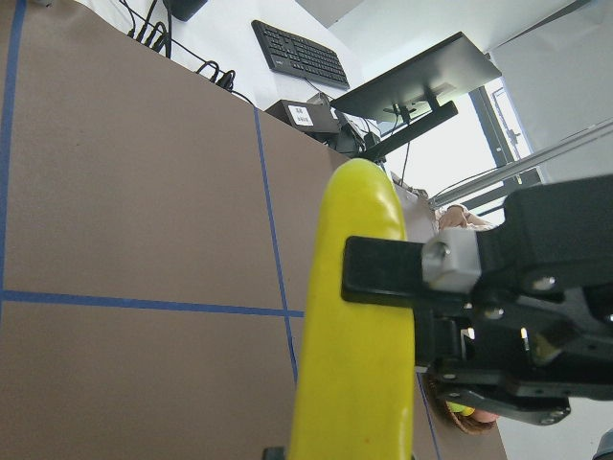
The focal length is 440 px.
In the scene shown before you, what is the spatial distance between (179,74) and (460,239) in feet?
2.200

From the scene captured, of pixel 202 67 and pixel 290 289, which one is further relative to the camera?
pixel 202 67

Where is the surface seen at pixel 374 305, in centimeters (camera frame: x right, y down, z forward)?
(2.3, 2.5, 15.1)

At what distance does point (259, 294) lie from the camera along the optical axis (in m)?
0.664

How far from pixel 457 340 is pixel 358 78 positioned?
1.623m

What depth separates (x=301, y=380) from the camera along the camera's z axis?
145mm

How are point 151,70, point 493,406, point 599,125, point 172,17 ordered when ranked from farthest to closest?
1. point 599,125
2. point 172,17
3. point 151,70
4. point 493,406

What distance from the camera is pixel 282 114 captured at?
1.017 m

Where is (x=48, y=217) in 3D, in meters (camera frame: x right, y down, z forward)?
(-0.268, -0.015, 0.461)

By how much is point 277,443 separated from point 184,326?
0.203m

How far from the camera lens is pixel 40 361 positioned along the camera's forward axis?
0.406m

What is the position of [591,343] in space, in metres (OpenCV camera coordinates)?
(0.093, 0.036, 0.144)

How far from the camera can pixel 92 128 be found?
1.776 feet

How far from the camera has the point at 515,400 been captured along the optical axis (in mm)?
195

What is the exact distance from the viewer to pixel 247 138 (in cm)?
78.8

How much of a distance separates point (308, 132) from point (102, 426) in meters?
0.792

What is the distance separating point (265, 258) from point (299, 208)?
0.163 meters

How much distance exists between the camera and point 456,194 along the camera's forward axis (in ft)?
4.506

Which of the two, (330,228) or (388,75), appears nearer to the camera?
(330,228)

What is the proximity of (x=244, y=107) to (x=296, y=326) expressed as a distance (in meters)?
0.404

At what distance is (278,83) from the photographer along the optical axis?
1164mm

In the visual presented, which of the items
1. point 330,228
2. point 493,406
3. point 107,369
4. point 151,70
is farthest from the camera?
point 151,70

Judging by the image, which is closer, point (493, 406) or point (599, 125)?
point (493, 406)
